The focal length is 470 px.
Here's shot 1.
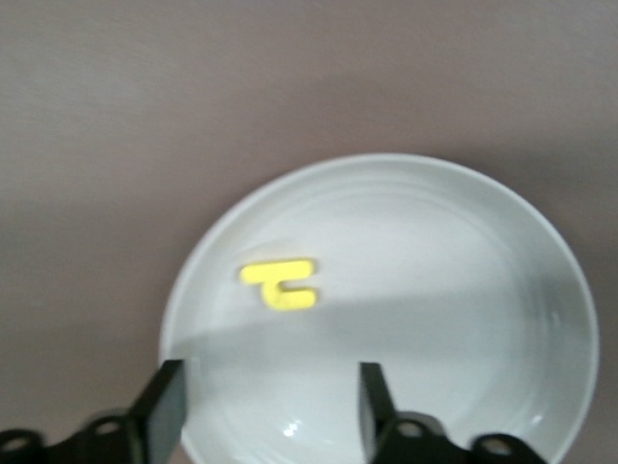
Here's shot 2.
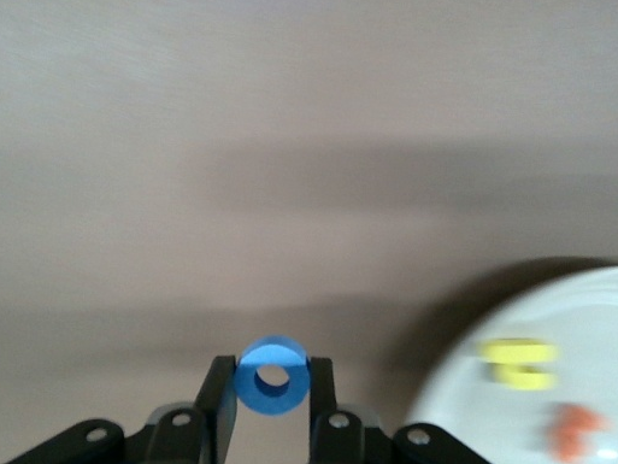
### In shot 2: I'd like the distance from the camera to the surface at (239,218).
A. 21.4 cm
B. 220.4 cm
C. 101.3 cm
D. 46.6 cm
A.

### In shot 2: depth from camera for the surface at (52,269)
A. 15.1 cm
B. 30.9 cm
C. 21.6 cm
C.

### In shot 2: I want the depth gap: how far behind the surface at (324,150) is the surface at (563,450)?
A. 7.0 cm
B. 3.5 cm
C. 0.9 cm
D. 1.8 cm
B.

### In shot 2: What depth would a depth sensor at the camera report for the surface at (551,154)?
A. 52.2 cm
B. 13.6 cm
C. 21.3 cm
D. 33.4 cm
C.

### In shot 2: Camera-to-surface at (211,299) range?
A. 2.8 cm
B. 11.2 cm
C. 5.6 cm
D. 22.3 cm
D.

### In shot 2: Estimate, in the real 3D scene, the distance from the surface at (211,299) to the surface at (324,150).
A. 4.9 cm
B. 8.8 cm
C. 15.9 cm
B.

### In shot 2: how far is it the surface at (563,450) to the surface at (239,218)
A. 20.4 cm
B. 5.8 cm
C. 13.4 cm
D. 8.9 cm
A.

